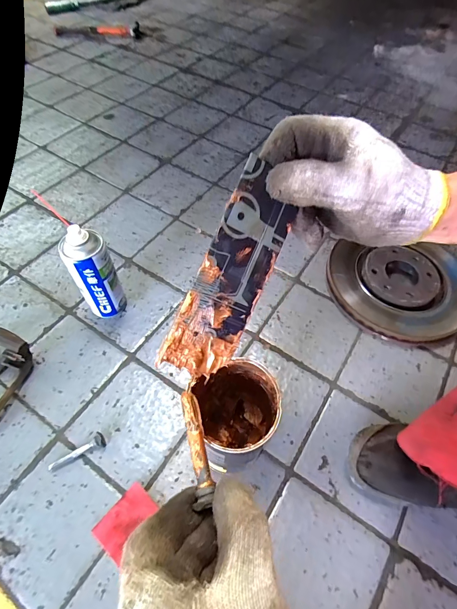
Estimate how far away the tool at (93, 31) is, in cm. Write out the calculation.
Edges: (54, 30), (141, 30)
True size parallel to the image plane ≈ 34.6 cm
Size in the image = 141 - 54 = 87 px
Focal length ≈ 330 px
Depth = focal length × true size / size in the image = 330 × 34.6 / 87 = 131.2 cm
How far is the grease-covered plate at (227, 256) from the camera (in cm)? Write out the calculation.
Edges: (270, 164), (178, 367)
True size parallel to the image plane ≈ 16.7 cm
Size in the image = √((270 - 178)² + (367 - 164)²) = 223 px
Depth = focal length × true size / size in the image = 330 × 16.7 / 223 = 24.7 cm
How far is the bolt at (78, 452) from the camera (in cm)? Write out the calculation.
Edges: (51, 472), (103, 435)
True size parallel to the image plane ≈ 9.1 cm
Size in the image = √((103 - 51)² + (472 - 435)²) = 64 px
Depth = focal length × true size / size in the image = 330 × 9.1 / 64 = 46.9 cm
